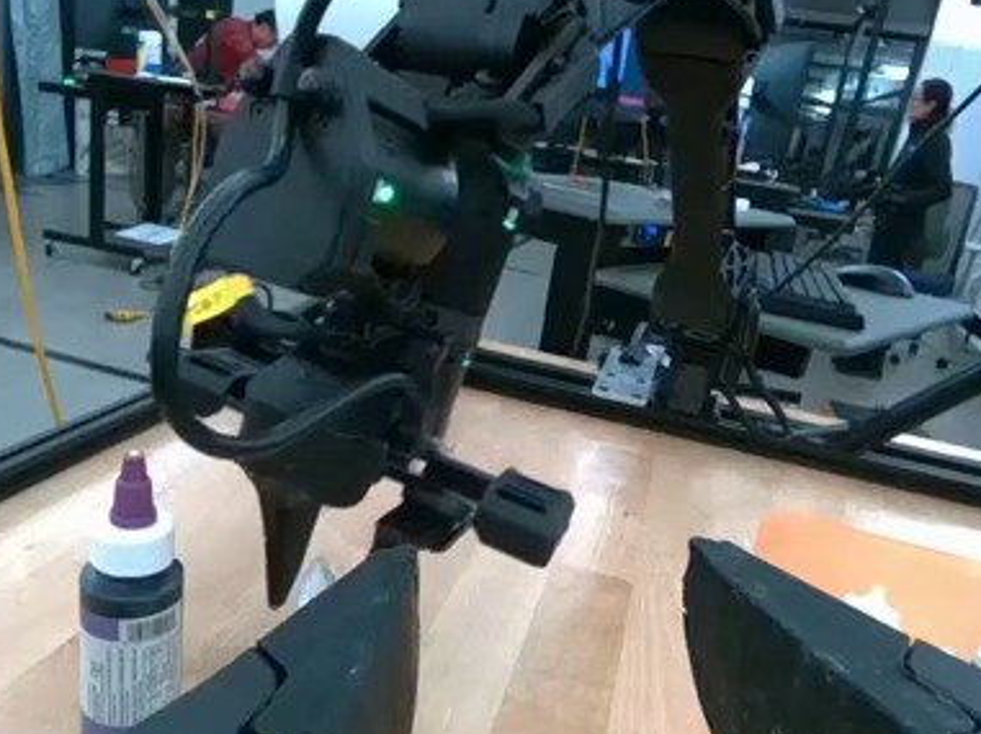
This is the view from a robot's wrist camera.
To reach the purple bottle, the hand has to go left.
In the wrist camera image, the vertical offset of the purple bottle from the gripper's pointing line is ten centimetres down.
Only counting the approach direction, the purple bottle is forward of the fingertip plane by fourteen centimetres.
